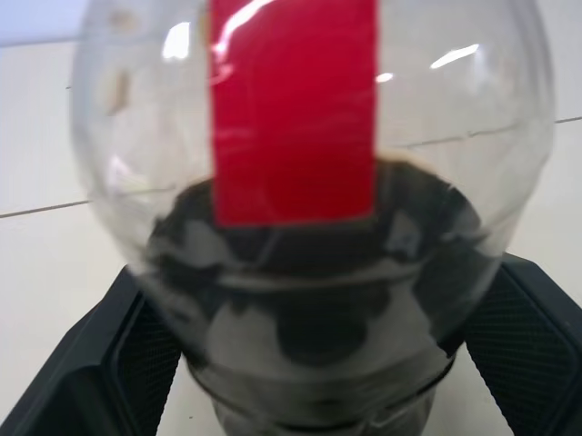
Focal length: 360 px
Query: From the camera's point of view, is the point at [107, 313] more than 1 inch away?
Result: yes
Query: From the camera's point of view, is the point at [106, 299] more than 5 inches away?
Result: no
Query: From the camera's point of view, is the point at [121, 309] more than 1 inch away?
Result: yes
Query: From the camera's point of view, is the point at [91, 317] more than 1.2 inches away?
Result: yes
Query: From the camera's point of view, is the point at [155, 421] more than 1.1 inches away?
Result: yes
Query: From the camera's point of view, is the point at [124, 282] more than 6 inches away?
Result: no
